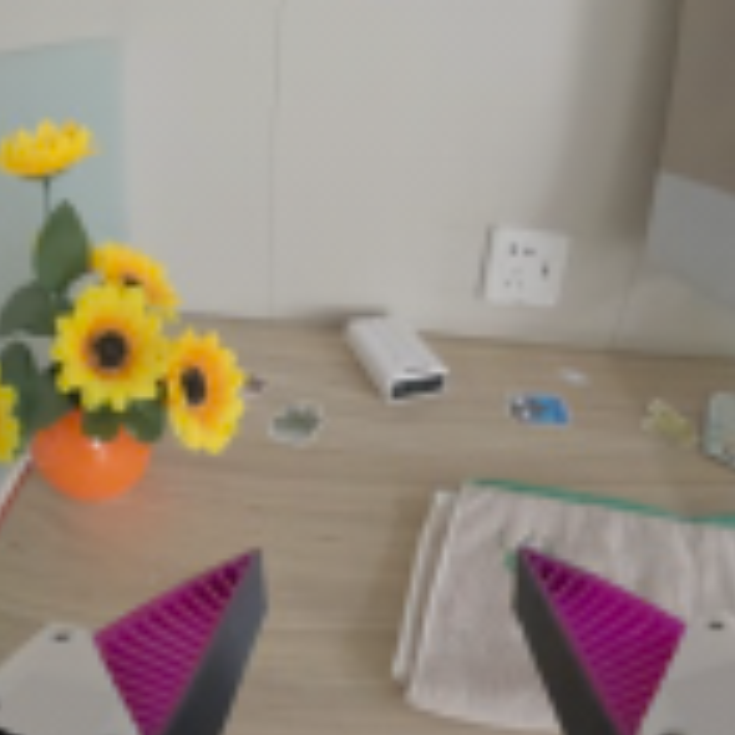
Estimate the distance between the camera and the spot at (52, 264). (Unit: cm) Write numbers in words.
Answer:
twenty-seven centimetres
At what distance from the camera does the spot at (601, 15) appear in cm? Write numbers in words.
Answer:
forty-two centimetres
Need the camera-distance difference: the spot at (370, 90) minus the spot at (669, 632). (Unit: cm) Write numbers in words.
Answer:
thirty-eight centimetres
